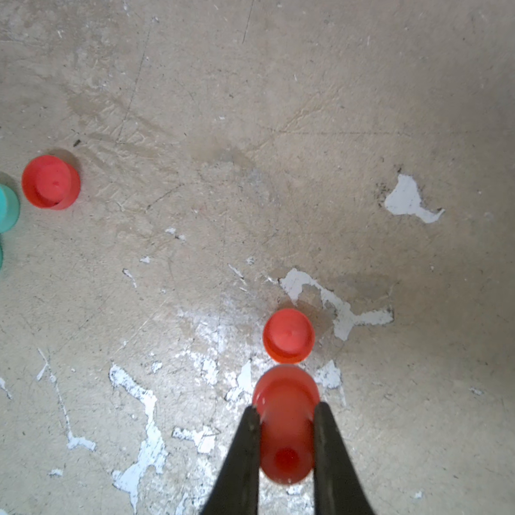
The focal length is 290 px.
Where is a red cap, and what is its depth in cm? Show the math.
Location: (49, 176)
Edges: (22, 178), (80, 186)
Apparent size = sqrt((80 - 22)**2 + (186 - 178)**2) = 59 px
Physical size ~ 2.9 cm
Depth = focal length * physical size / apparent size = 290 * 2.9 / 59 = 14.3 cm
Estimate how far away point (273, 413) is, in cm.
8.9
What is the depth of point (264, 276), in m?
0.16
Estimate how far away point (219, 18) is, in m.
0.16
